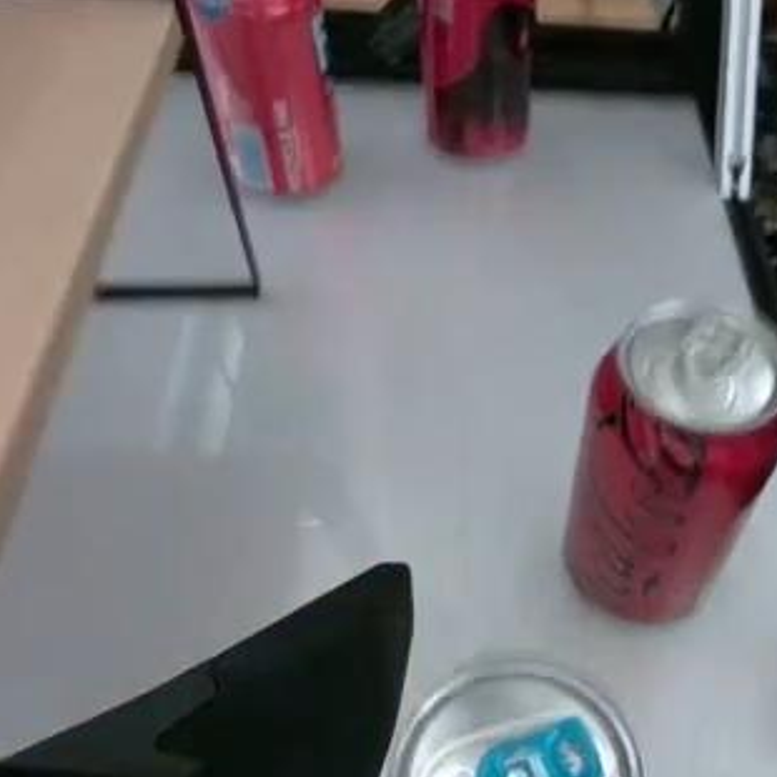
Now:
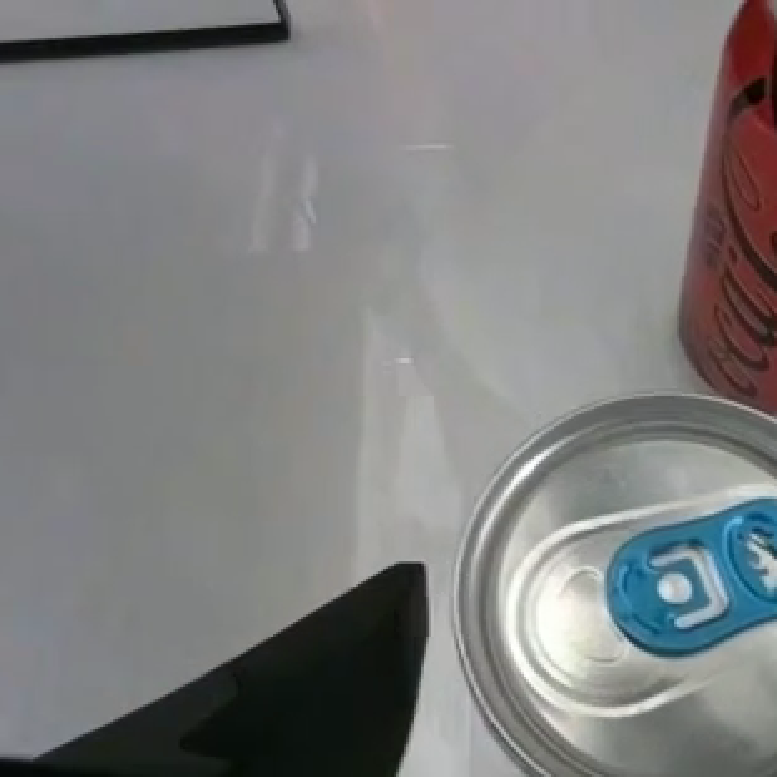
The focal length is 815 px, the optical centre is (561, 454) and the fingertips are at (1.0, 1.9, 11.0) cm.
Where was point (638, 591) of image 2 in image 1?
out of view
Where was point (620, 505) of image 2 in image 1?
[485, 725]
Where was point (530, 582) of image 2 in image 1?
out of view
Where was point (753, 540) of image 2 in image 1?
[564, 744]
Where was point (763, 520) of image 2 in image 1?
[570, 731]
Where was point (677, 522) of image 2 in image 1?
[520, 735]
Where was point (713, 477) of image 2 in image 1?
[543, 705]
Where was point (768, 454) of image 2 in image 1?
[577, 691]
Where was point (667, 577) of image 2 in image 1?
[513, 771]
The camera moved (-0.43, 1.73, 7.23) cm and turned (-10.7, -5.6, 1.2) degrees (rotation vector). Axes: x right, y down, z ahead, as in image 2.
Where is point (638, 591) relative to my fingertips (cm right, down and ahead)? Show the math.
Same point in image 1: out of view, so can't triangulate
Estimated depth ≈ 9.1 cm
Right of the camera = (x - centre x) * depth / focal length = (638 - 561) * 9.1 / 815 = 0.9 cm
Down from the camera = (y - centre y) * depth / focal length = (591 - 454) * 9.1 / 815 = 1.5 cm
Offset = (right, down, depth) - fingertips = (0.9, 1.5, 9.1) - (1.0, 1.9, 11.0) = (-0.1, -0.4, -1.9) cm
Between the fingers? maybe
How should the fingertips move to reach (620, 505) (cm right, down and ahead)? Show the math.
Same point in image 1: (485, 725)
Lens distortion: small
With the camera's turn undone = (485, 725) rotated by (10.7, 5.6, -1.2) degrees = (570, 564)
Shift in y = 564 - 505 = 59 px
Pixels from centre = 564 - 454 = 110 px
Depth = (focal length * move down - pixels from centre * move ahead) / shift = (815 * 1.73 - 110 * 7.23) / 59 = (1409.95 - 795.3) / 59 = 614.65 / 59 = 10.4 cm
Right of the camera = (x - centre x) * depth / focal length = (620 - 561) * 10.4 / 815 = 0.8 cm
Down from the camera = (y - centre y) * depth / focal length = (505 - 454) * 10.4 / 815 = 0.7 cm
Offset = (right, down, depth) - fingertips = (0.8, 0.7, 10.4) - (1.0, 1.9, 11.0) = (-0.2, -1.2, -0.6) cm
Between the fingers? maybe
